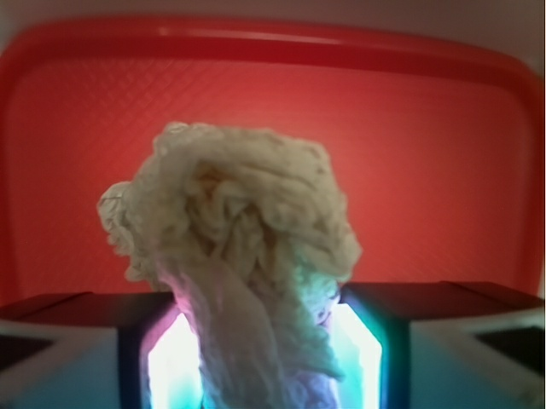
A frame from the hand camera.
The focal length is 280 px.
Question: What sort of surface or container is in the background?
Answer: It is a red, shallow tray or bin with rounded corners and a raised rim.

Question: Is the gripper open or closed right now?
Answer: It is partly open, with the crumpled material between its fingers.

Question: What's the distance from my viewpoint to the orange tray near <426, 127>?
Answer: 0.196 m

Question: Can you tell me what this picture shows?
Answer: A robot gripper with glowing lights at its fingers is at a crumpled, off-white piece of paper or cloth, with a red tray behind it.

